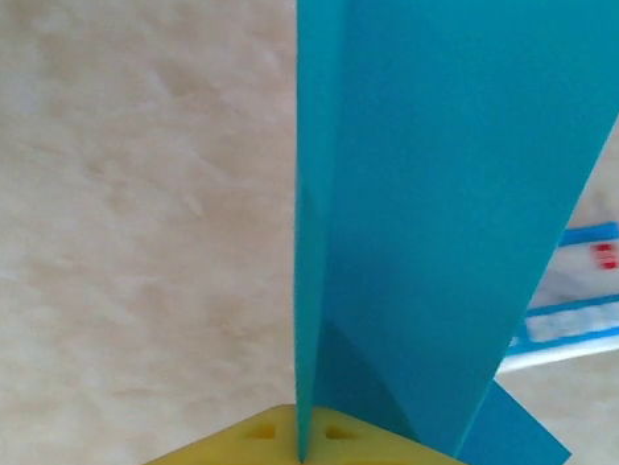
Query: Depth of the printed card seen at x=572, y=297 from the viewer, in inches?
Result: About 13.7 in.
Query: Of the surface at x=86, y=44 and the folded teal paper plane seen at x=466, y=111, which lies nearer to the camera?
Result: The folded teal paper plane seen at x=466, y=111.
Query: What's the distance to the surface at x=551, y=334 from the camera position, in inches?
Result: About 13.2 in.
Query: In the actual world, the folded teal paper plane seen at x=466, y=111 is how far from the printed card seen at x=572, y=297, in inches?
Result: About 12.3 in.
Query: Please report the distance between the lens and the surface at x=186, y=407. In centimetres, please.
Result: About 28.8 cm.
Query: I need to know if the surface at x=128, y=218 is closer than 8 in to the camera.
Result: No.
